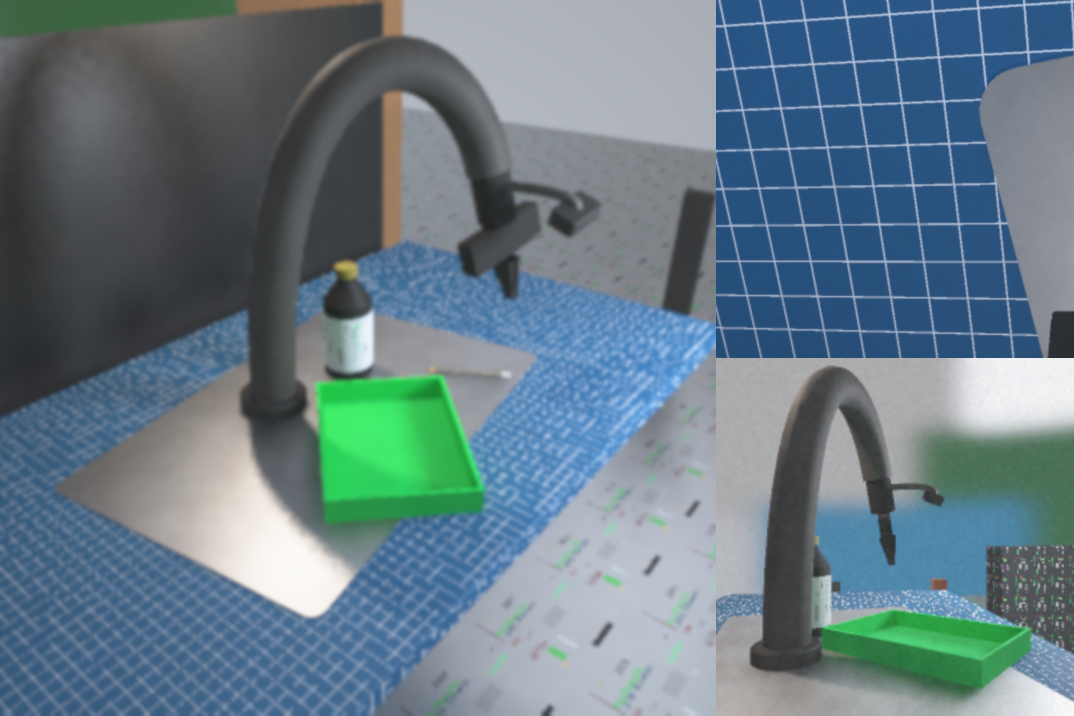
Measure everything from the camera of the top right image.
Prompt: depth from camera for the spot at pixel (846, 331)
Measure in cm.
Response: Looks like 29.1 centimeters.

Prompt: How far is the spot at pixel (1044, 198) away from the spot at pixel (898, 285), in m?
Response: Roughly 0.066 meters in a straight line.

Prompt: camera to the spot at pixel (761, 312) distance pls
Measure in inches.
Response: 11.8 inches from the camera.

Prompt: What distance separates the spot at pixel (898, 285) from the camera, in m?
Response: The spot at pixel (898, 285) sits about 0.276 meters away.

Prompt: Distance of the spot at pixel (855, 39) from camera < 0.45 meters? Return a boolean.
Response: True

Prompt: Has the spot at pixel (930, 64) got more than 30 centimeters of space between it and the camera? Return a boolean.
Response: False

